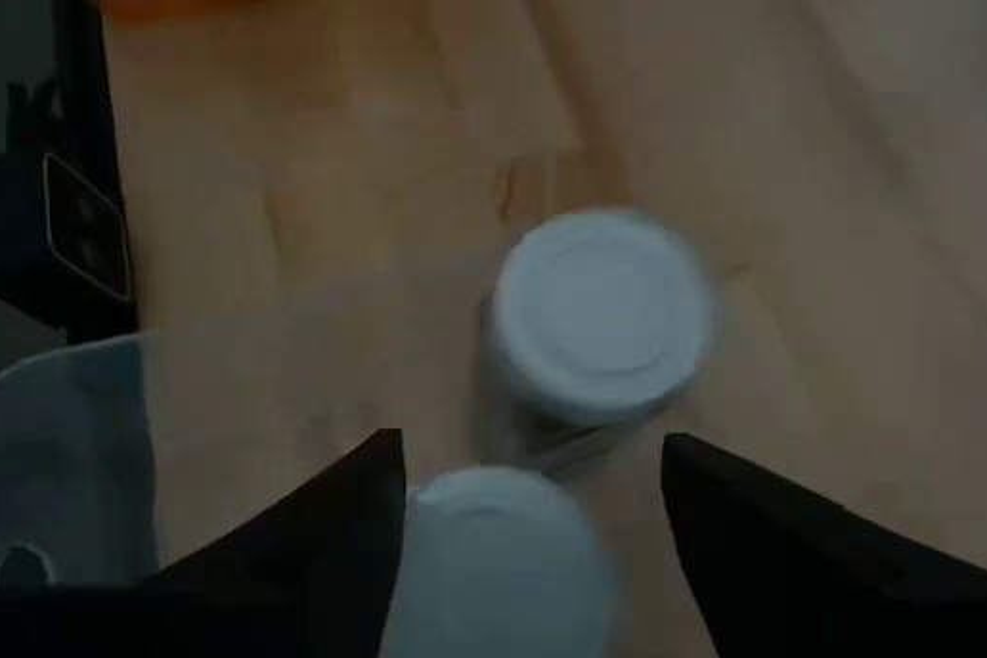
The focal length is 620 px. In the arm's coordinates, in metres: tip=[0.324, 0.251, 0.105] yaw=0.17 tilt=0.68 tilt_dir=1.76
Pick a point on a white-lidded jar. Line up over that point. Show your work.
White-lidded jar: pixel (605, 316)
Where the gripper would land: (519, 502)
Offset right in the image ≈ 0.014 m
Offset up in the image ≈ 0.029 m
Image right, in the arm's axes = (cos(yaw), sin(yaw)) = (cos(0.17), sin(0.17)) = (0.986, 0.169)
Image up, in the arm's axes = (-sin(yaw), cos(yaw)) = (-0.169, 0.986)
Move = offset right × image right + offset up × image up = 0.014 × (0.986, 0.169) + 0.029 × (-0.169, 0.986) = (0.009, 0.031) m
New position = tip + move = (0.324, 0.251) + (0.009, 0.031) = (0.333, 0.282) m
Length of the move = √(0.009² + 0.031²) = 0.032 m
Lined up already (within 0.02 m)? 0.032 ≥ 0.02, so no
